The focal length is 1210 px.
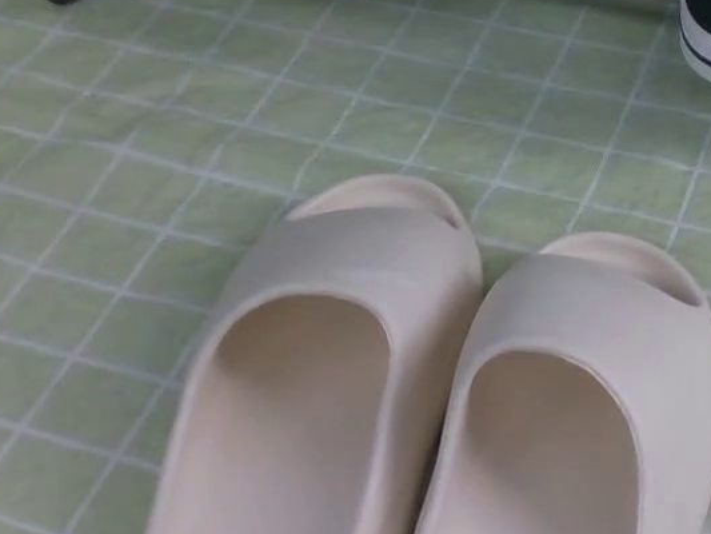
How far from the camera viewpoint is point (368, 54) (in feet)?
2.285

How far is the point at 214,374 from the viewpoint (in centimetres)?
50.5

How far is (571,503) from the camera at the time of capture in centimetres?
47.3

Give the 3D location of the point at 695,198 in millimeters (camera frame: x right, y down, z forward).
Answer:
(169, -34, 588)

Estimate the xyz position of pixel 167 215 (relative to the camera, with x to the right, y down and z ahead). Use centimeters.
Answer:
(-9.4, -2.6, 63.6)

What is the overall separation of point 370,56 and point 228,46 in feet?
0.278

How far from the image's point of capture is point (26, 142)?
0.688m

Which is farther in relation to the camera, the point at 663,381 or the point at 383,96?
the point at 383,96

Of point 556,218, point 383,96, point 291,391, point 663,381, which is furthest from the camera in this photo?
point 383,96

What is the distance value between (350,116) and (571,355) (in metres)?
0.270

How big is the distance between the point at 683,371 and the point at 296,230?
17.8 cm

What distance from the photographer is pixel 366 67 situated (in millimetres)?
690

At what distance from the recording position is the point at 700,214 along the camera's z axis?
0.580m

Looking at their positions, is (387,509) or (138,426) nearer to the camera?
(387,509)

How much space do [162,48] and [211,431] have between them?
0.296 metres

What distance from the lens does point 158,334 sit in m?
0.587

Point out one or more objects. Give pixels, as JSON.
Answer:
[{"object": "cream slippers", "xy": [444, 439]}]

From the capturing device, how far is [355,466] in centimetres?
48.2
